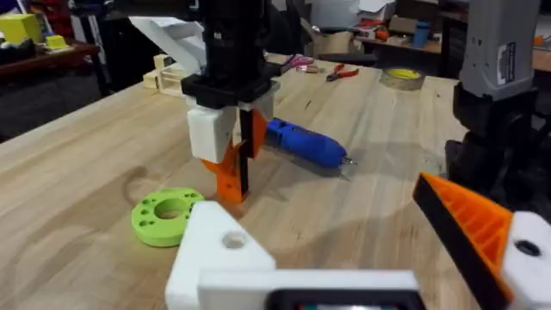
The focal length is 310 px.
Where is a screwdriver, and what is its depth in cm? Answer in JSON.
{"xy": [291, 138], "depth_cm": 49.9}
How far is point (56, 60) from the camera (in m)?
1.303
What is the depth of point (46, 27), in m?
1.444
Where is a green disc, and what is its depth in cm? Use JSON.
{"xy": [161, 212], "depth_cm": 39.0}
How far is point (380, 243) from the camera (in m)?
0.367
